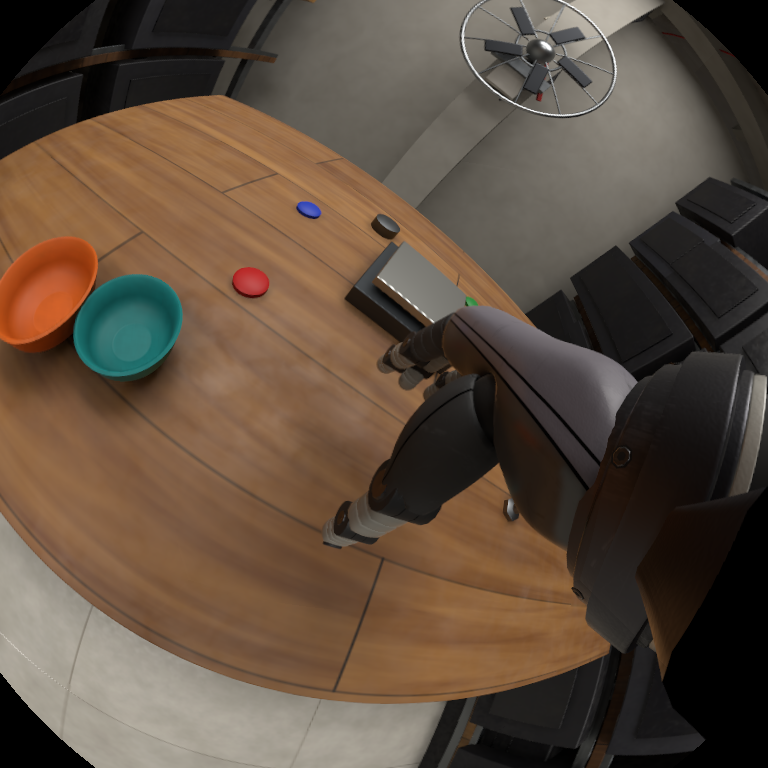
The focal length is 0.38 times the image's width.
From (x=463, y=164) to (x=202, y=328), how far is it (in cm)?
247.3

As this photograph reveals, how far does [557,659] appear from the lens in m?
0.257

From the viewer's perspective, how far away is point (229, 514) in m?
0.164

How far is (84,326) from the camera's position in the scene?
12.0cm

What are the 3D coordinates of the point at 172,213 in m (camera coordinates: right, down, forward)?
(-0.238, -0.192, 0.224)

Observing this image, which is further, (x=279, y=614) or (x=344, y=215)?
(x=344, y=215)

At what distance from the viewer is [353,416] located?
259 mm

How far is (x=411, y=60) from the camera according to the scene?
1.201 metres

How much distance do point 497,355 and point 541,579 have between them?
1.394 feet

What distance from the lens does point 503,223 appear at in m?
2.063

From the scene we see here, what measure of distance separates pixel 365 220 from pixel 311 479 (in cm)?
41.3

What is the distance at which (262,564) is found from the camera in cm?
16.1

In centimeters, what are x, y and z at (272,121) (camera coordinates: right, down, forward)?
(-26.8, -63.0, 45.4)

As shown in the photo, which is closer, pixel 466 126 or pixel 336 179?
pixel 336 179

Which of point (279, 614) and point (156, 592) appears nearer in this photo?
point (156, 592)

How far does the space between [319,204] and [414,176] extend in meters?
1.793

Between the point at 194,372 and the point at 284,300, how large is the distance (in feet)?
0.387

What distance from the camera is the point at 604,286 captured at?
4.872 feet

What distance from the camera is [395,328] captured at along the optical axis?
0.326m

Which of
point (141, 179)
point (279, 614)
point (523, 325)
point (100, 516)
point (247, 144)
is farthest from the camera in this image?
point (247, 144)

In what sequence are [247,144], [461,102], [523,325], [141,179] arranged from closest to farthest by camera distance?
[523,325] < [141,179] < [247,144] < [461,102]

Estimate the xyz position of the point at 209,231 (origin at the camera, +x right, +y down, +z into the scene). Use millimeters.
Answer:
(-191, -167, 246)

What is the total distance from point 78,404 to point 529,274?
287.6cm
